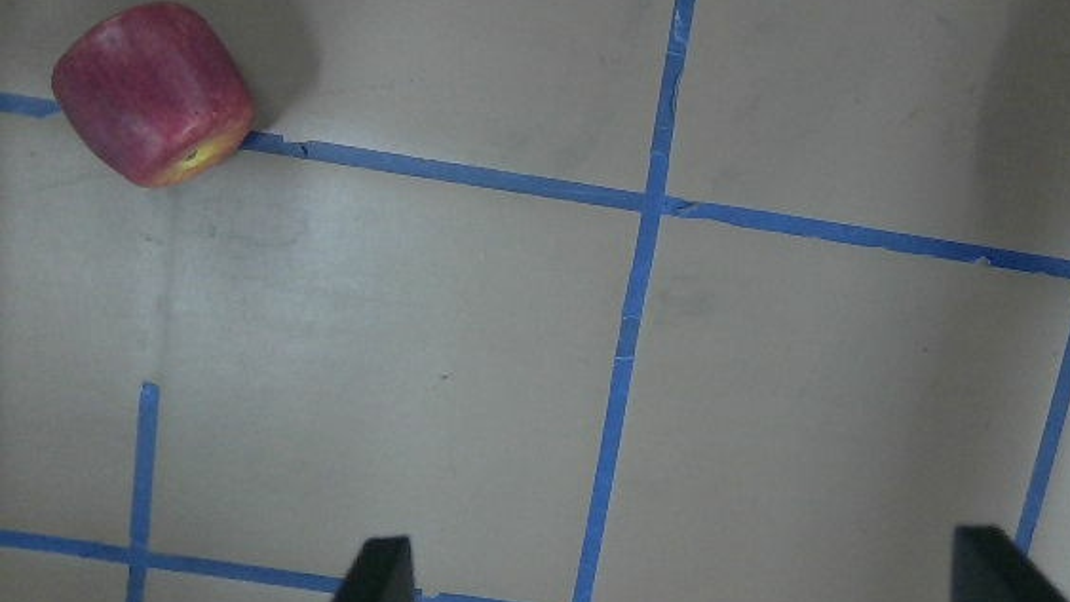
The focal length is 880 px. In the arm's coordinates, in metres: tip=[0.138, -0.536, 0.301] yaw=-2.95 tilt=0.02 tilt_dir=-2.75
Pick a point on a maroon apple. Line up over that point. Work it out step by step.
Maroon apple: pixel (149, 86)
Going straight down, the gripper lands at: (626, 282)
Offset right in the picture: about -0.207 m
Offset up in the picture: about 0.102 m
Picture right, in the arm's axes = (cos(yaw), sin(yaw)) = (cos(-2.95), sin(-2.95)) = (-0.982, -0.190)
Picture up, in the arm's axes = (-sin(yaw), cos(yaw)) = (0.190, -0.982)
Move = offset right * picture right + offset up * picture up = -0.207 * (-0.982, -0.190) + 0.102 * (0.190, -0.982) = (0.223, -0.061) m
Target = tip + move = (0.138, -0.536) + (0.223, -0.061) = (0.361, -0.597) m
Distance to move = sqrt(0.223^2 + (-0.061)^2) = 0.231 m
Already lined up (within 0.02 m)? 0.231 >= 0.02, so no
